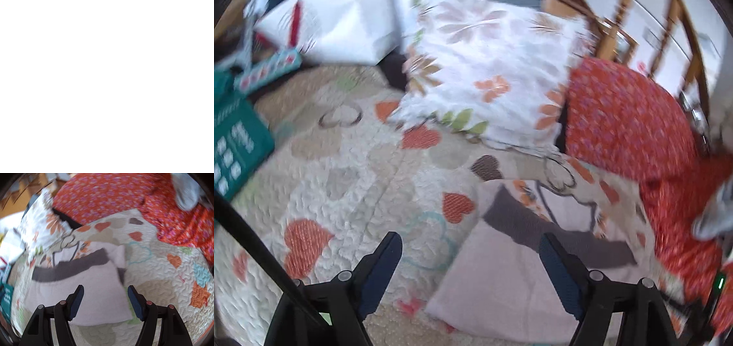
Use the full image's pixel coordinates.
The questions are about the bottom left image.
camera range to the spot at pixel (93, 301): 16 centimeters.
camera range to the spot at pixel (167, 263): 20 centimeters.
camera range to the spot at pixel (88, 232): 38 centimeters.
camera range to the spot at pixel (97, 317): 14 centimeters.
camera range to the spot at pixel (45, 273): 27 centimeters.
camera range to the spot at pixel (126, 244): 28 centimeters.
